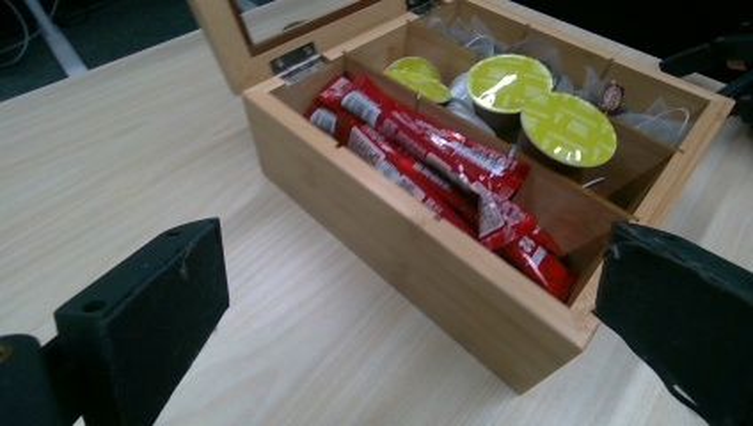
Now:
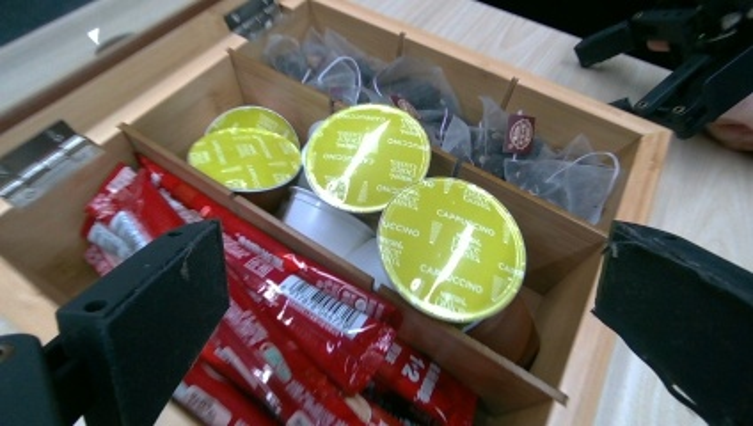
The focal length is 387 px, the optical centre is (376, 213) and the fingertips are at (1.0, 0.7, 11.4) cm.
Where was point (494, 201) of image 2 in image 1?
[597, 111]
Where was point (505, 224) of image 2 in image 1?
[604, 123]
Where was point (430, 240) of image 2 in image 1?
[555, 121]
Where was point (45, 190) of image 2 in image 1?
[300, 79]
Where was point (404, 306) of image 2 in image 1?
[531, 162]
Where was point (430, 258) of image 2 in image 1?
[555, 129]
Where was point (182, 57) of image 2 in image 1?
[379, 20]
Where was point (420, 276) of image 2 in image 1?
[548, 136]
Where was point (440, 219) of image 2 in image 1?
[561, 112]
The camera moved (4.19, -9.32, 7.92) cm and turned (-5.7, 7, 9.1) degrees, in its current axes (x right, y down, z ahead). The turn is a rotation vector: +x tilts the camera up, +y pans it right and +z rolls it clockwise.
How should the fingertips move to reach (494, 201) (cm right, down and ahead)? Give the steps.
Match in image 1: (597, 111)
Lens distortion: small
With the camera's turn undone = (597, 111) rotated by (5.7, -7, -9.1) degrees = (524, 46)
Parallax in y = 46 - 201 = -155 px
Pixels from centre = 46 - 213 = -167 px
Depth = (focal length * move down - pixels from centre * move ahead) / parallax = (387 * (-9.32) - (-167) * 7.92) / (-155) = (-3606.84 - (-1322.64)) / (-155) = -2284.2 / (-155) = 14.7 cm
Right of the camera = (x - centre x) * depth / focal length = (494 - 376) * 14.7 / 387 = 4.5 cm
Down from the camera = (y - centre y) * depth / focal length = (201 - 213) * 14.7 / 387 = -0.5 cm
From the fingertips = (right, down, depth) - fingertips = (4.5, -0.5, 14.7) - (1.0, 0.7, 11.4) = (3.5, -1.2, 3.3) cm
Would closing now pinch that exact spot? no
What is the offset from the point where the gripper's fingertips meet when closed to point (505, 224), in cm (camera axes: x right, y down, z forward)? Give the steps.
Match in image 1: (604, 123)
Lens distortion: small
With the camera's turn undone = (604, 123) rotated by (5.7, -7, -9.1) degrees = (531, 57)
Parallax in y = 57 - 224 = -167 px
Pixels from centre = 57 - 213 = -156 px
Depth = (focal length * move down - pixels from centre * move ahead) / parallax = (387 * (-9.32) - (-156) * 7.92) / (-167) = (-3606.84 - (-1235.52)) / (-167) = -2371.32 / (-167) = 14.2 cm
Right of the camera = (x - centre x) * depth / focal length = (505 - 376) * 14.2 / 387 = 4.7 cm
Down from the camera = (y - centre y) * depth / focal length = (224 - 213) * 14.2 / 387 = 0.4 cm
From the fingertips = (right, down, depth) - fingertips = (4.7, 0.4, 14.2) - (1.0, 0.7, 11.4) = (3.7, -0.3, 2.8) cm
Would closing now pinch that exact spot? no
